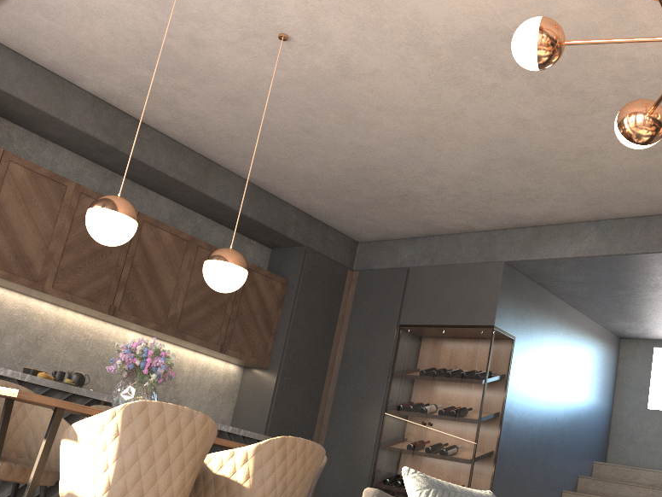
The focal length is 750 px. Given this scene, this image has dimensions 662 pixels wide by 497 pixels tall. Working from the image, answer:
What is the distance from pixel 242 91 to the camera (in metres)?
5.13

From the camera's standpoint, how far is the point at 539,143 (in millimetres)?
4990

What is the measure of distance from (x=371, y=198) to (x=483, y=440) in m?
2.20

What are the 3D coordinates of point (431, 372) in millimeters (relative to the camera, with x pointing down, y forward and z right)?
(1077, 6502, 868)

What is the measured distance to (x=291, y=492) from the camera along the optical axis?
3120 millimetres

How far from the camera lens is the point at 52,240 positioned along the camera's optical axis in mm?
5461

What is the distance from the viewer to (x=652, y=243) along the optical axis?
220 inches

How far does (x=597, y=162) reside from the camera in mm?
5072

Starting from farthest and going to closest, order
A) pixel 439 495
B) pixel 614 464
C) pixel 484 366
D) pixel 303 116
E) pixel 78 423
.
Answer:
1. pixel 614 464
2. pixel 484 366
3. pixel 303 116
4. pixel 78 423
5. pixel 439 495

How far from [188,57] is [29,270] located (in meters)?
1.91

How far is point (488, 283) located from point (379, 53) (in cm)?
271

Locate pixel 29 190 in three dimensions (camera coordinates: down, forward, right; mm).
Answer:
(-411, 5373, -2159)

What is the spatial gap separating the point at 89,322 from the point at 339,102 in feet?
8.92

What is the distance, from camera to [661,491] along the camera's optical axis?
662 centimetres

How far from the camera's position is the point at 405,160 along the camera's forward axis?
5640 mm

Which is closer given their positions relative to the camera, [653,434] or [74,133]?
[74,133]

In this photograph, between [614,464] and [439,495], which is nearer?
[439,495]

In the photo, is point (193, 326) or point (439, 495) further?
point (193, 326)

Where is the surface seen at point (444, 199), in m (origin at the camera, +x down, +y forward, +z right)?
(-0.39, 6.18, 0.92)

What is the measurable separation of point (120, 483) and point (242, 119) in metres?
3.42

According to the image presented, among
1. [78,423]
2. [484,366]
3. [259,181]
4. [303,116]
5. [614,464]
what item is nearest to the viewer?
[78,423]

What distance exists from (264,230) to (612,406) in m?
4.02

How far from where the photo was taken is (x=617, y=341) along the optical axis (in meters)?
7.91
